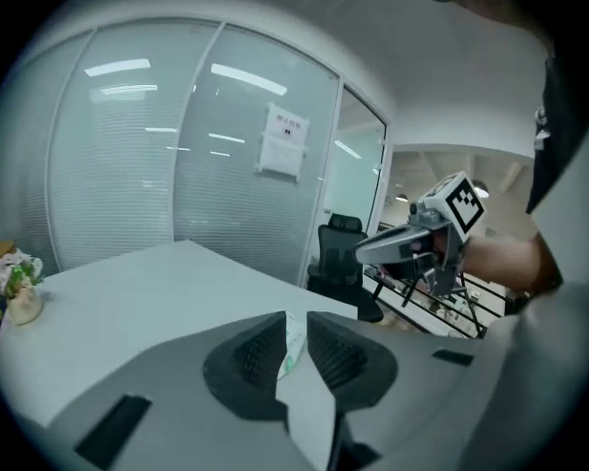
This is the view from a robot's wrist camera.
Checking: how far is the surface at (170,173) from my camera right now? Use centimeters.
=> 67.6
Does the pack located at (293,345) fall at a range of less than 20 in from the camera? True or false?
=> true
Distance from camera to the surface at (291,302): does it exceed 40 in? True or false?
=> false
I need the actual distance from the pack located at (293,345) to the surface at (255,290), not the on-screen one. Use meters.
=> 0.259
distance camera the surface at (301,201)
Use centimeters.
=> 115.0
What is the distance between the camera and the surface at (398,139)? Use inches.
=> 52.8
